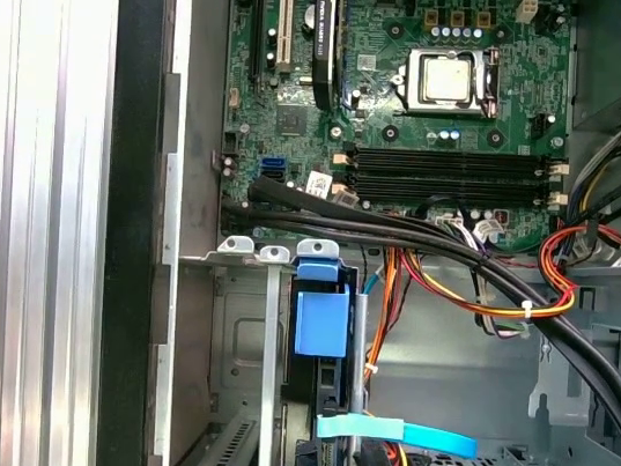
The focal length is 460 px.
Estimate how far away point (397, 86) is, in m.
0.33
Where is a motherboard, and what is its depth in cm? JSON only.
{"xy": [381, 104], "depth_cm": 32.9}
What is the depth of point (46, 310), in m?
0.35
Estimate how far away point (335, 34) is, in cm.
26.3
